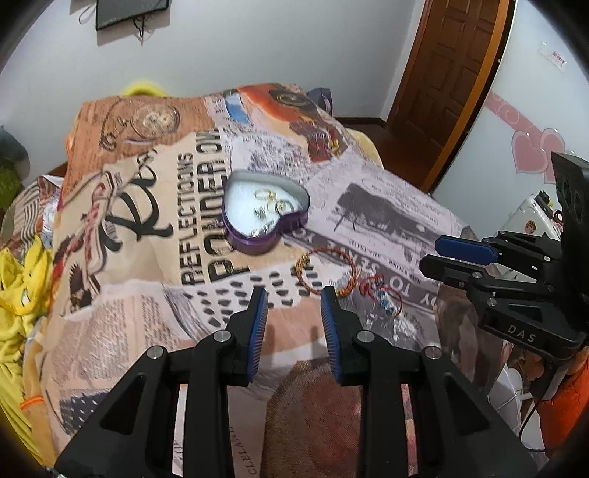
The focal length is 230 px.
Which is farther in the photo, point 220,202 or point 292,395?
point 220,202

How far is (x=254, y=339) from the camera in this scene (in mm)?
81

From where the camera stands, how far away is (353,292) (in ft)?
0.697

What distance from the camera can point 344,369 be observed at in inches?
2.59

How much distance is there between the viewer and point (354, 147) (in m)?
0.446

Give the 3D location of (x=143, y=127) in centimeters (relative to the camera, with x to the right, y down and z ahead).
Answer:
(-35.3, -25.6, 39.2)

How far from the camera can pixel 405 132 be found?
1.764 meters

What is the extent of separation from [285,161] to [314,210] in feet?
0.357

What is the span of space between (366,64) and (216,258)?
1.961 m

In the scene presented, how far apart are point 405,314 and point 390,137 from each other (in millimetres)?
2138

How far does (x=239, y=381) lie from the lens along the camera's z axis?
0.065m

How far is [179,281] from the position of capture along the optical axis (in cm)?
19.6

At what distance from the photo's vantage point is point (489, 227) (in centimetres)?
83.9

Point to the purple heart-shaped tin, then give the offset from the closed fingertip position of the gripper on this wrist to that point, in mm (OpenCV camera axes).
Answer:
(265, 217), offset (-30, -55, 104)

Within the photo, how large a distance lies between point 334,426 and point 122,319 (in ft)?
0.607

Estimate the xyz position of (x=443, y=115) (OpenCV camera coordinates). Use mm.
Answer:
(1198, -981, 1334)

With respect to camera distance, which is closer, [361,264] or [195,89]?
[361,264]

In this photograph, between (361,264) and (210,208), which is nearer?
(361,264)
